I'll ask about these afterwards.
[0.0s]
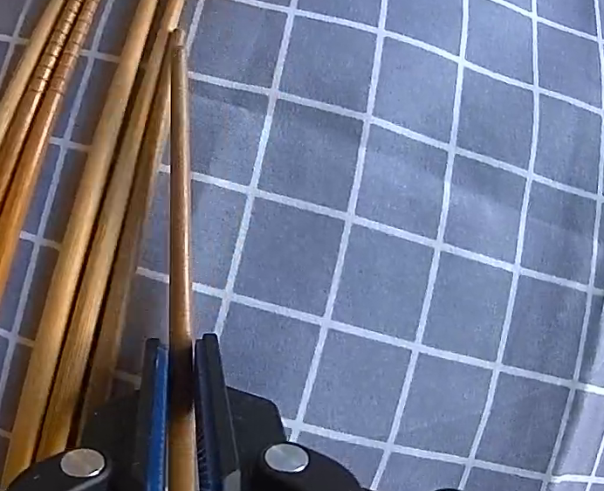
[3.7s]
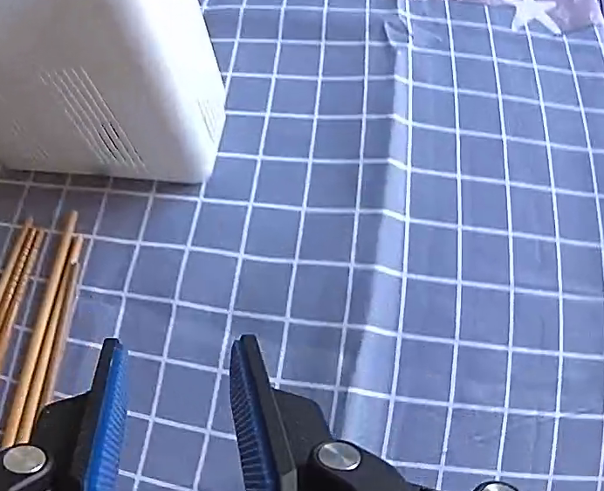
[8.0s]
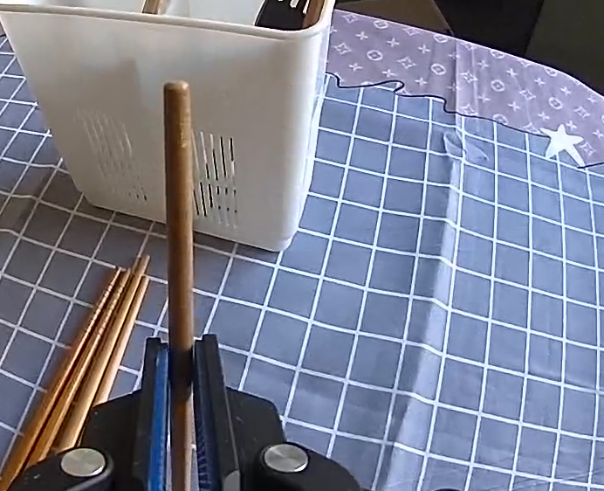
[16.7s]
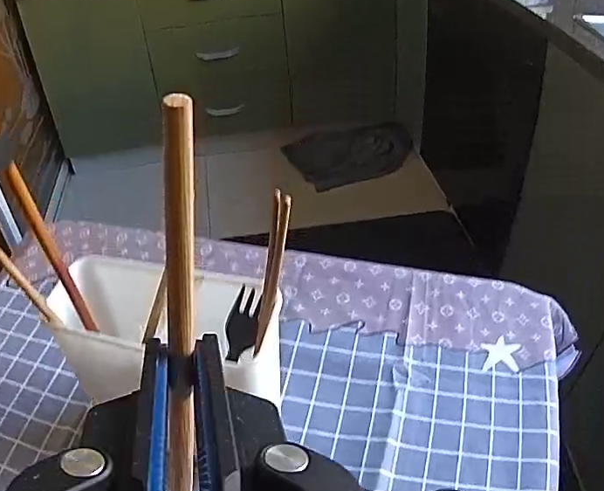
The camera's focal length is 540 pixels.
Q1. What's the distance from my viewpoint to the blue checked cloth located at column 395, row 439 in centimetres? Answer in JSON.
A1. {"value_cm": 40.5}

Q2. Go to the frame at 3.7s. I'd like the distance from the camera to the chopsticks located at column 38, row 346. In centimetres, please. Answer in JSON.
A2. {"value_cm": 23.3}

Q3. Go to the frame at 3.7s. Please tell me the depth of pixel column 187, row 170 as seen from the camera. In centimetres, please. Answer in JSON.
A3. {"value_cm": 25.4}

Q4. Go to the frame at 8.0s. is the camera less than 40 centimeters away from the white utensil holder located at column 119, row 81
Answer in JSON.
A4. {"value": true}

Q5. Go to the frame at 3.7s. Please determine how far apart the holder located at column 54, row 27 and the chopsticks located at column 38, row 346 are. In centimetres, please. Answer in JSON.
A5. {"value_cm": 15.2}

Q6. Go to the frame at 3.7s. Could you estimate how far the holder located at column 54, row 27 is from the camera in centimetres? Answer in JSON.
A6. {"value_cm": 15.9}

